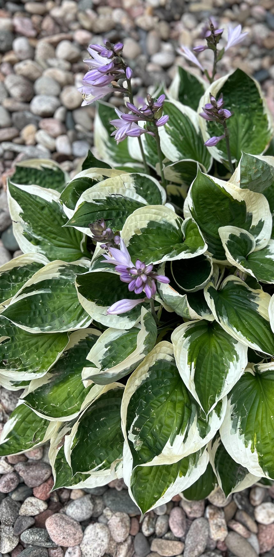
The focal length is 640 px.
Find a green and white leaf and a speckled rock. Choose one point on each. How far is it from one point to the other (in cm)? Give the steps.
Green and white leaf: at (162, 414), depth ≈ 62.8 cm
Speckled rock: at (64, 530), depth ≈ 68.2 cm
Gap across the image ≈ 16.9 cm
Depth gap = 68.2 - 62.8 = 5.4 cm
Straight-line distance = sqrt(gap across the image^2 + depth gap^2) = sqrt(16.9^2 + 5.4^2) = 17.7 cm
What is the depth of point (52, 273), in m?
0.663
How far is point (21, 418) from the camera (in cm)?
70.8
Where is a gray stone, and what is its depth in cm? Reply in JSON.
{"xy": [120, 502], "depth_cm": 71.6}
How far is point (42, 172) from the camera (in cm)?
82.0
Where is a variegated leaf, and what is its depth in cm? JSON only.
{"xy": [208, 361], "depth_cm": 62.7}
